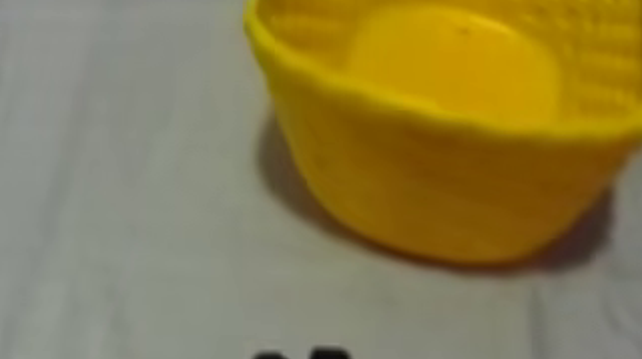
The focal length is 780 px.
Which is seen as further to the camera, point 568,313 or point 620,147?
point 568,313

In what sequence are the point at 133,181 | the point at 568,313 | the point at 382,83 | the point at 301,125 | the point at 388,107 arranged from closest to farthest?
the point at 388,107 < the point at 301,125 < the point at 568,313 < the point at 133,181 < the point at 382,83

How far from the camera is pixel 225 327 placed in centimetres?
33.5

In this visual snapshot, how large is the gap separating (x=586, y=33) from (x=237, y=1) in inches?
8.49

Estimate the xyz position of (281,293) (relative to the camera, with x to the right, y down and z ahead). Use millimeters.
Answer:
(-18, 51, 348)

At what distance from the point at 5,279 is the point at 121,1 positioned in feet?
0.70

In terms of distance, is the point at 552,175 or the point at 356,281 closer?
the point at 552,175

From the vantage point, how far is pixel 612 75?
0.38 meters

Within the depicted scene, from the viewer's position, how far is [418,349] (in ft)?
1.09

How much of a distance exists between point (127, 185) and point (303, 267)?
0.10 m

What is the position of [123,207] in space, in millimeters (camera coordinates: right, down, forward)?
(-97, 13, 375)

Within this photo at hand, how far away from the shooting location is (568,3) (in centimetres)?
44.6

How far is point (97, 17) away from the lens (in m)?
0.47

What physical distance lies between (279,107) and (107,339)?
0.412ft

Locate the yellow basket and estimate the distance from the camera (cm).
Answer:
[466,57], 45.9 cm

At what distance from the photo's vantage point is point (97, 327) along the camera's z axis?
0.33m

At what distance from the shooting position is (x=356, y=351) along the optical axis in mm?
331

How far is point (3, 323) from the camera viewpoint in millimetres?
327
